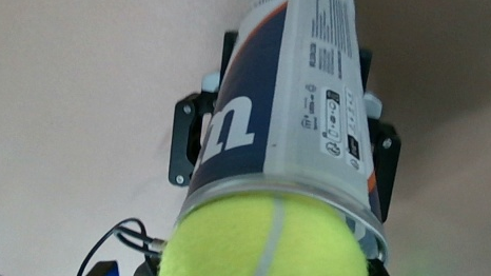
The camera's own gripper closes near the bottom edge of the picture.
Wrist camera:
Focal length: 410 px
Question: Determine if the can is positioned left of the end effector. Write 1 for yes and 0 for no.
Answer: 0

Question: how far is the hand from the tennis ball at the finger tips
Answer: 5.2cm

